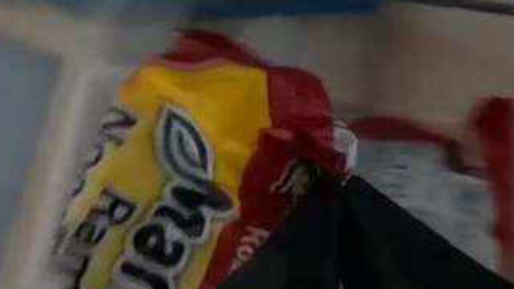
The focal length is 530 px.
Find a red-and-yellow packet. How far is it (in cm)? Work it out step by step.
Position in the image: (214, 143)
Endpoints: (66, 279), (296, 69)
Apparent span = sqrt((296 - 66)^2 + (279 - 69)^2) = 311 px
True span: about 6.6 cm
Distance = focal length * true span / apparent span = 530 * 6.6 / 311 = 11.2 cm
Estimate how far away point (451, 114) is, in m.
0.20
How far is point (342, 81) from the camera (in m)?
0.22
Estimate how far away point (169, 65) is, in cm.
11.6
